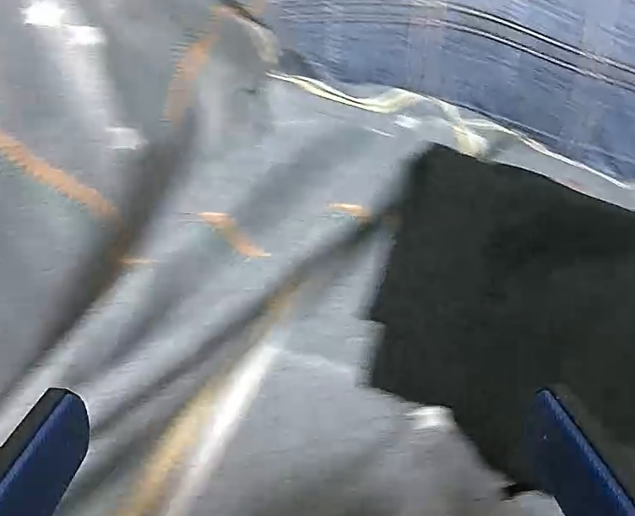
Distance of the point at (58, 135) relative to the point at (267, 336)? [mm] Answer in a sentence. As the crow flies, the point at (267, 336) to the point at (58, 135) is 122 mm.
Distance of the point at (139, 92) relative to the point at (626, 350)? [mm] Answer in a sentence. As the crow flies, the point at (626, 350) to the point at (139, 92) is 273 mm.
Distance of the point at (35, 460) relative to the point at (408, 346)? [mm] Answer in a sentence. As the crow flies, the point at (408, 346) to the point at (35, 460) is 158 mm.
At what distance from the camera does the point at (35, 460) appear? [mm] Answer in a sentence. The point at (35, 460) has a depth from the camera of 82 mm.
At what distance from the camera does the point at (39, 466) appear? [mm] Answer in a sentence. The range from the camera to the point at (39, 466) is 83 mm.
